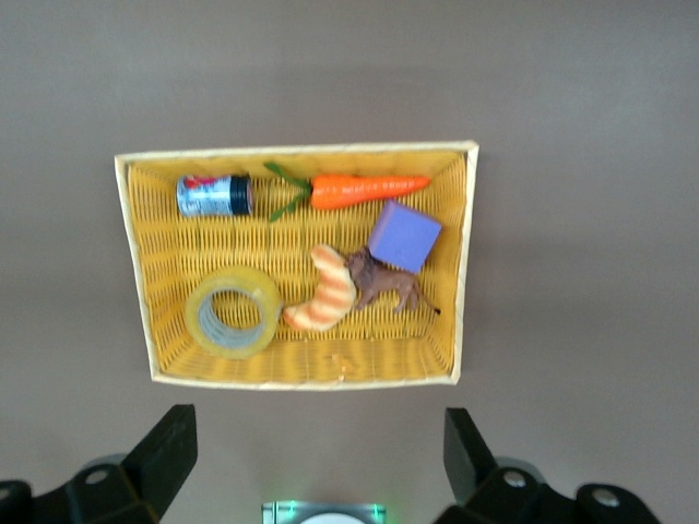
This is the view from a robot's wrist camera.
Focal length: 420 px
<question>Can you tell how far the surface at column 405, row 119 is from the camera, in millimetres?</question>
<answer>500</answer>
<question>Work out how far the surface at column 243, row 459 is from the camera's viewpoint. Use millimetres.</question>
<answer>630</answer>
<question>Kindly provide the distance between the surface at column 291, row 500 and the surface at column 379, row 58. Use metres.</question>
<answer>0.638</answer>
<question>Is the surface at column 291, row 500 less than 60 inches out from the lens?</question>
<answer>yes</answer>
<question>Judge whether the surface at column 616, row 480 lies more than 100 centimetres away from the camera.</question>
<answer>no</answer>
